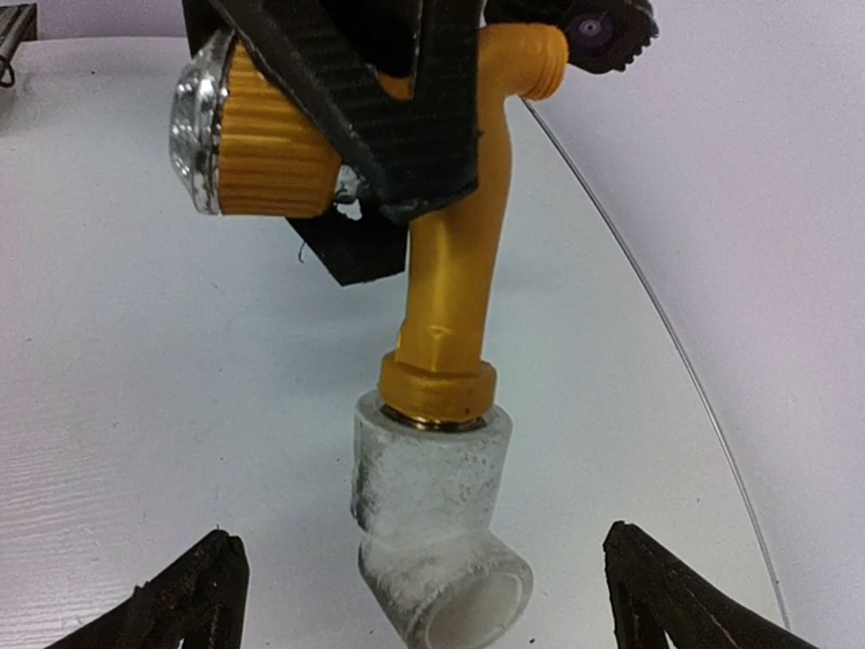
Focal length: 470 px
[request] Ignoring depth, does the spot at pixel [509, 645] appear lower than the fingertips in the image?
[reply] yes
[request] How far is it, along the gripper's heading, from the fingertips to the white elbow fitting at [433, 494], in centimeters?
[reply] 1.2 cm
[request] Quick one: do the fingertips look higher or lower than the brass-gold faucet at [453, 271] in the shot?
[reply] lower
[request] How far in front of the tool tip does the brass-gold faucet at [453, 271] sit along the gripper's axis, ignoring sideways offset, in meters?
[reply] 0.033 m
